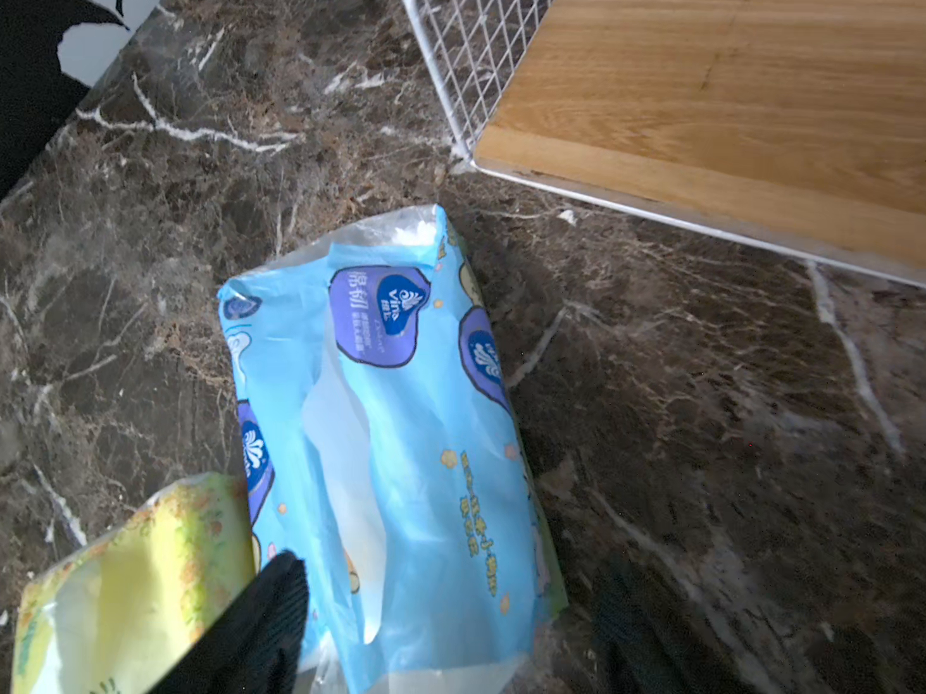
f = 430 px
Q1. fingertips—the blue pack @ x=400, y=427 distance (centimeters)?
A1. Around 4 cm to the blue pack @ x=400, y=427.

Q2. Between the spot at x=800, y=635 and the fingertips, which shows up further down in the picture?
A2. The spot at x=800, y=635 is further down in the picture.

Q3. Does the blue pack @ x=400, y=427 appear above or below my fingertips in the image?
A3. In the image, the blue pack @ x=400, y=427 is above the fingertips.

